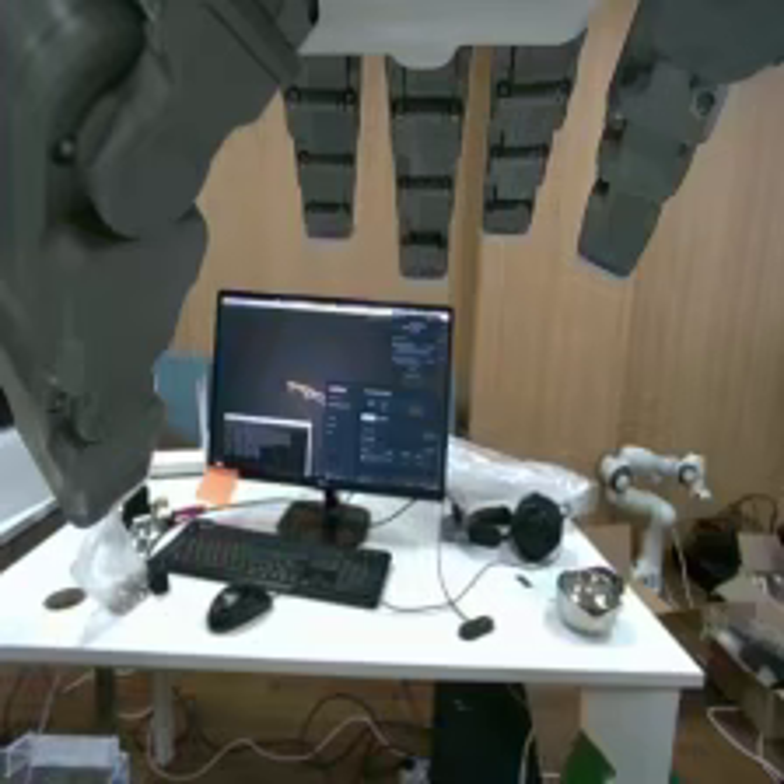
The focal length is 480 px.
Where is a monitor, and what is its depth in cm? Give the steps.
Position in the image: (334, 393)
Edges: (210, 409), (447, 427)
Span in the image = sqrt((447 - 210)**2 + (427 - 409)**2) = 238 px
Actual span ~ 54.8 cm
Distance from the camera = focal length * actual span / span in the image = 480 * 54.8 / 238 = 110.5 cm
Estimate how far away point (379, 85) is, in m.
2.70
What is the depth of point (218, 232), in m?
2.70
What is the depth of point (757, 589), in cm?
211.9
